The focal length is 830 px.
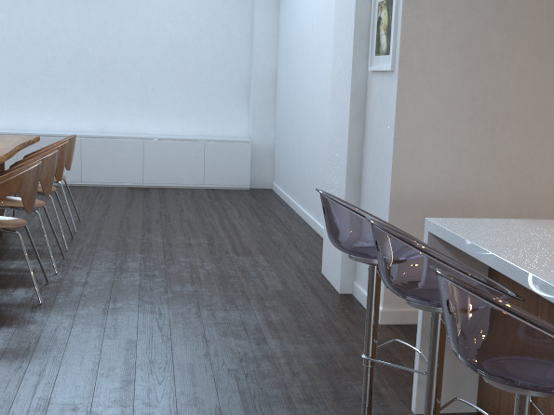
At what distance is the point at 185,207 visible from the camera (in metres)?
8.90

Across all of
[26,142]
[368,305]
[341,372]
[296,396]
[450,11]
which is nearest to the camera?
[368,305]

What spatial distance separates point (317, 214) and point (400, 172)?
3105mm

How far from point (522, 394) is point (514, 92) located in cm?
331

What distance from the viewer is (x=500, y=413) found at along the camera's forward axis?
3.33 m

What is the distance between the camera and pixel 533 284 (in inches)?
96.8

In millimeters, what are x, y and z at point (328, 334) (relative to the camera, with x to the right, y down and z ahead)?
(289, 716, 4627)

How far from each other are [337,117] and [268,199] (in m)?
4.07

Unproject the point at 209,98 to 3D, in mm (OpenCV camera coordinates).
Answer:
(-853, -1397, 10648)

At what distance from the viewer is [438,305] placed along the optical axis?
7.54ft

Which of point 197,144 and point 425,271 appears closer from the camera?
point 425,271

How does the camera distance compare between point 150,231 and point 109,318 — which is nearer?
point 109,318

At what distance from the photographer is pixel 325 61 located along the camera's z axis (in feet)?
24.8

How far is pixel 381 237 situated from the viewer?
236 cm

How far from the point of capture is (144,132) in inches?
417

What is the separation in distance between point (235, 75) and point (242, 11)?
81 centimetres

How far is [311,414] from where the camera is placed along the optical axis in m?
3.51

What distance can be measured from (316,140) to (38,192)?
268cm

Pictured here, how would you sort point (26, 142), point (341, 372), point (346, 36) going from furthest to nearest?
point (26, 142)
point (346, 36)
point (341, 372)

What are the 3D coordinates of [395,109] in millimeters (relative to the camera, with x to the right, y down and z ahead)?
(672, -557, 4681)

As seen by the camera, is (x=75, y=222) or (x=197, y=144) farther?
(x=197, y=144)

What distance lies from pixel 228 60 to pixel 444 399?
7679 mm

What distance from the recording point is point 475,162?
4.80m
